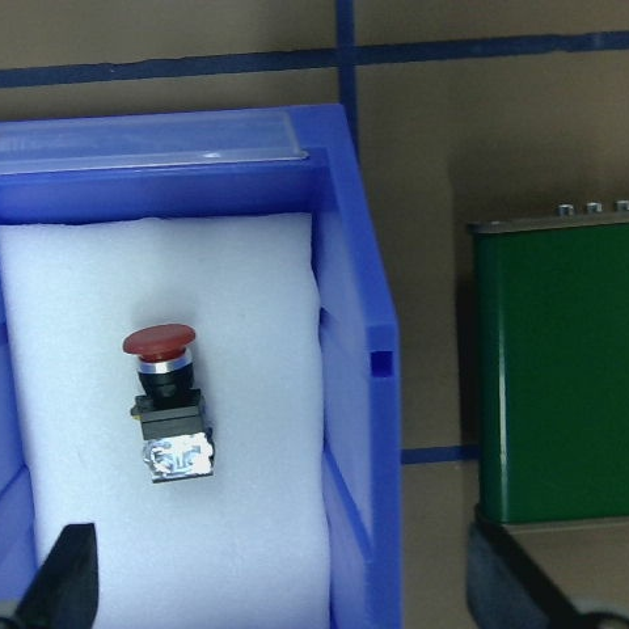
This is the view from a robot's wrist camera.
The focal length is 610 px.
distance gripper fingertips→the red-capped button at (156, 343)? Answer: about 6.6 inches
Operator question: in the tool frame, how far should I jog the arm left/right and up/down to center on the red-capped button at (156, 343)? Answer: 2.2 inches left and 1.1 inches up
